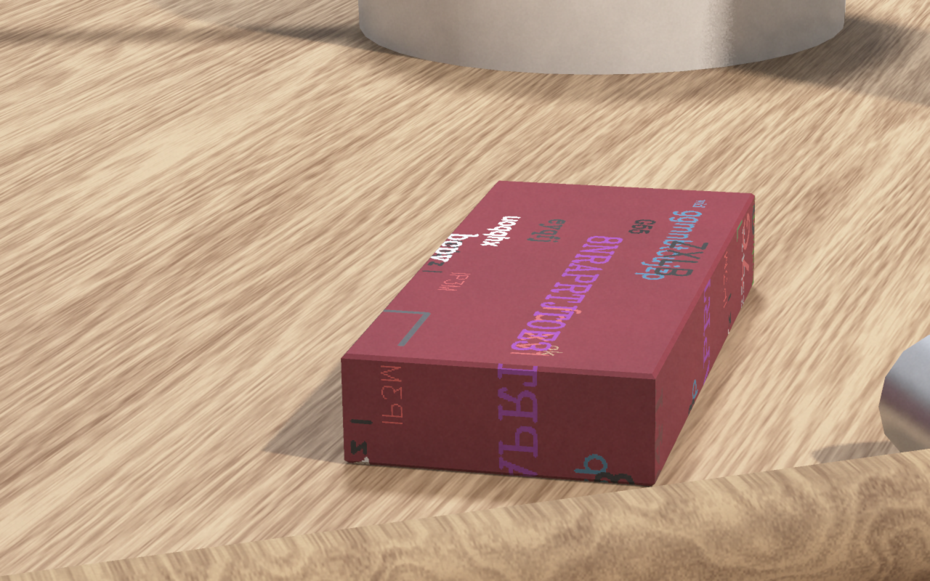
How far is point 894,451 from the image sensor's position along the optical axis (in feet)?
1.749

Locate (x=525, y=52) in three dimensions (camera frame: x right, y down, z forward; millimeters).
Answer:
(19, -75, 847)

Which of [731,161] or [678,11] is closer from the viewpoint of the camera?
[731,161]

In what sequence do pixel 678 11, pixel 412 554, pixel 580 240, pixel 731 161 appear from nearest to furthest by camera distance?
1. pixel 412 554
2. pixel 580 240
3. pixel 731 161
4. pixel 678 11

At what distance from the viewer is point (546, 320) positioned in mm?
542

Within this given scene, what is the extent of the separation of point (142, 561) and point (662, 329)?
147 millimetres

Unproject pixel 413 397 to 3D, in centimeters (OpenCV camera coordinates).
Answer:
(-1.0, 2.1, 52.4)

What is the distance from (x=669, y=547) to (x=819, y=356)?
15.7cm

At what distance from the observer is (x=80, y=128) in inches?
31.16

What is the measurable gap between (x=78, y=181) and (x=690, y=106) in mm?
187

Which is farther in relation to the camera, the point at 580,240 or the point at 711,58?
the point at 711,58

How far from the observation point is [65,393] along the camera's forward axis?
573 millimetres

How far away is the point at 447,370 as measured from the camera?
0.520 meters

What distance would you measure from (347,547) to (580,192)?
217 mm

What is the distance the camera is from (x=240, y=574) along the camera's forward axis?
42.2 cm

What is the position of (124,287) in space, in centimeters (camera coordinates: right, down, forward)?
(-8.1, -0.1, 64.4)

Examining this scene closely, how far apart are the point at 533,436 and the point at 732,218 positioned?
110 mm

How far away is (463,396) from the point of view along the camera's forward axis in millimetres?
521

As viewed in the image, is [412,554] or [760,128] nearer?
[412,554]

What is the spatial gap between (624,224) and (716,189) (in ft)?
0.378

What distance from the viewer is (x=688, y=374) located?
0.549 metres

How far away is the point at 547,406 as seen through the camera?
51.7 centimetres

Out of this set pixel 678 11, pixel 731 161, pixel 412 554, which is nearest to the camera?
pixel 412 554
